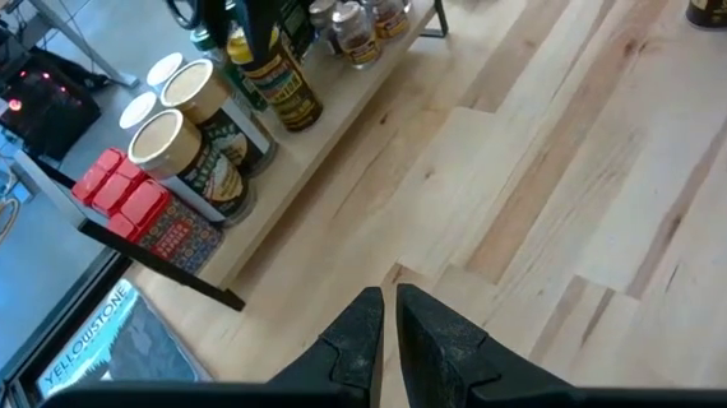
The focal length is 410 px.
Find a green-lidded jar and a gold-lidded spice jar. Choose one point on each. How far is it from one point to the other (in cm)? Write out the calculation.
Green-lidded jar: at (203, 40), depth ≈ 41.5 cm
Gold-lidded spice jar: at (273, 74), depth ≈ 39.3 cm
Difference in the image plane ≈ 8.7 cm
Depth difference = 41.5 - 39.3 = 2.2 cm
Distance = √(difference in the image plane² + depth difference²) = √(8.7² + 2.2²) = 9.0 cm
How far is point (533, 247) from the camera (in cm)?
32.8
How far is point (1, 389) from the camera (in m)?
0.480
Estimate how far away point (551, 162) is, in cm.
35.8
